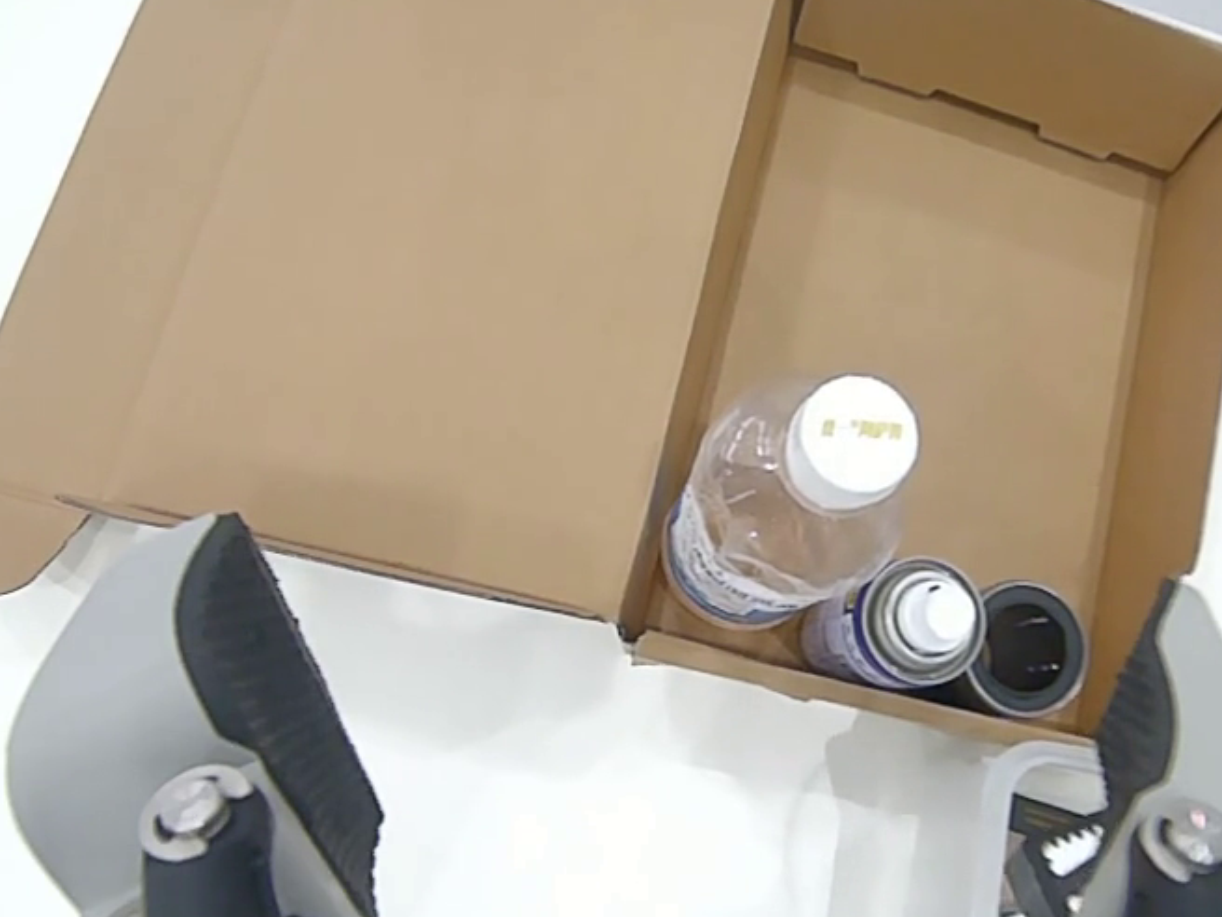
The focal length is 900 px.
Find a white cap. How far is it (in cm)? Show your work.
Pixel: (850, 433)
Opposite edges: (851, 375), (851, 509)
Span in the image = 509 - 375 = 134 px
Actual span ≈ 3.2 cm
Depth = focal length * actual span / span in the image = 900 * 3.2 / 134 = 21.5 cm
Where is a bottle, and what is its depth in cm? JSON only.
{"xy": [826, 535], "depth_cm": 25.2}
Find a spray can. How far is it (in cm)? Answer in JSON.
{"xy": [908, 630], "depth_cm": 30.0}
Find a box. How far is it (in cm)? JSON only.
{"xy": [494, 138], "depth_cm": 35.5}
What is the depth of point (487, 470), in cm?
32.6
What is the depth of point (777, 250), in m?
0.414
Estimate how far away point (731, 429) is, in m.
0.266
